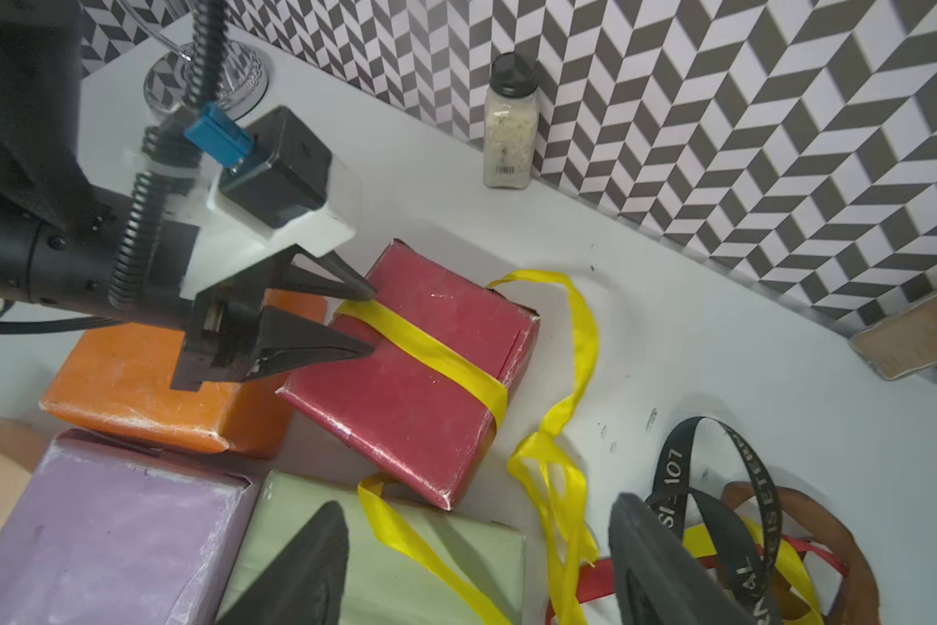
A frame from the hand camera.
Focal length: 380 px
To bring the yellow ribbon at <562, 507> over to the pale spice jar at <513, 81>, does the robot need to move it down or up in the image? up
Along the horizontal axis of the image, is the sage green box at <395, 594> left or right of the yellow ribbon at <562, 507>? left
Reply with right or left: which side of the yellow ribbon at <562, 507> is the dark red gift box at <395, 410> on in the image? left
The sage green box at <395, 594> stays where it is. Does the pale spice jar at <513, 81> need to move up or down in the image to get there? down
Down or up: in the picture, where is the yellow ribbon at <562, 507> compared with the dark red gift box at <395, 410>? down
